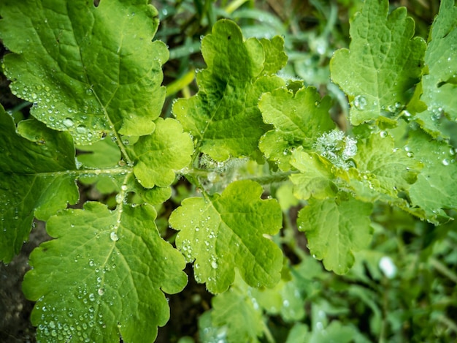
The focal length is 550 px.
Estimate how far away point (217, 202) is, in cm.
17.3
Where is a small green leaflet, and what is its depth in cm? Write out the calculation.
Location: (231, 91)
Endpoints: (212, 157), (249, 39)
Size in pixels = √((249 − 212)² + (157 − 39)²) = 124 px
Actual size ≈ 3.9 cm
Depth = focal length × actual size ÷ size in pixels = 550 × 3.9 ÷ 124 = 17.3 cm
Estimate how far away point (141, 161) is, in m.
0.171
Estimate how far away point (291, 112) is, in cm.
17.2
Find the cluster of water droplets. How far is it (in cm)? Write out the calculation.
Location: (336, 148)
Endpoints: (317, 137), (352, 157)
Size in pixels = √((352 − 317)² + (157 − 137)²) = 40 px
Actual size ≈ 1.3 cm
Depth = focal length × actual size ÷ size in pixels = 550 × 1.3 ÷ 40 = 17.9 cm
